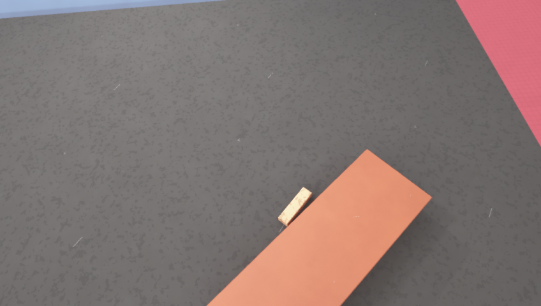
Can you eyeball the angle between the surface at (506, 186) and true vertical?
90°
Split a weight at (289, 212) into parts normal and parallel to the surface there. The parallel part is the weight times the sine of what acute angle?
0°
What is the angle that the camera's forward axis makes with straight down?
30°
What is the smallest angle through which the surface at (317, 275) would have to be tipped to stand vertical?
90°
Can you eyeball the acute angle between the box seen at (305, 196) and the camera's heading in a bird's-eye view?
44°
